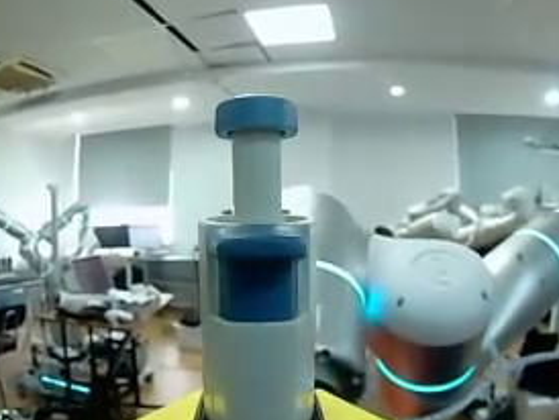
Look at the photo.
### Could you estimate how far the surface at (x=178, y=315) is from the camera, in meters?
approx. 5.037 m

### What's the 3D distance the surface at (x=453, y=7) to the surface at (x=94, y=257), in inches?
approx. 112.4 in

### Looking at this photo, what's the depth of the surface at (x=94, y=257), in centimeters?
approx. 222.9 cm

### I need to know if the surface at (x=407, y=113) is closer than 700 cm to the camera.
yes

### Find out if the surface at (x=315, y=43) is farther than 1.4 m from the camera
yes

